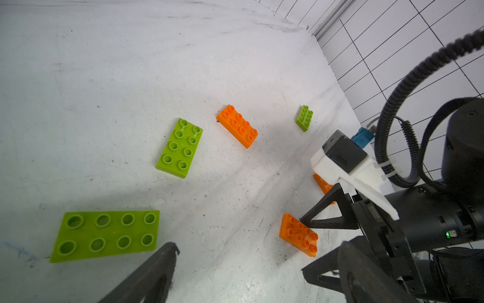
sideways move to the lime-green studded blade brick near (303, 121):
Right by 117mm.
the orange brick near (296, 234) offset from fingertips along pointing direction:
99mm.
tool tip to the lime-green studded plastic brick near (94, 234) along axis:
26mm.
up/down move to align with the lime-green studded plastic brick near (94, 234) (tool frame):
Down by 22mm.
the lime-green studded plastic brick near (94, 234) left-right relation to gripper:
Left.
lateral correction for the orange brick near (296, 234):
Right.
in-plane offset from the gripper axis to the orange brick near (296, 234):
Right by 65mm / down by 113mm.
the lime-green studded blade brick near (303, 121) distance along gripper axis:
295mm.
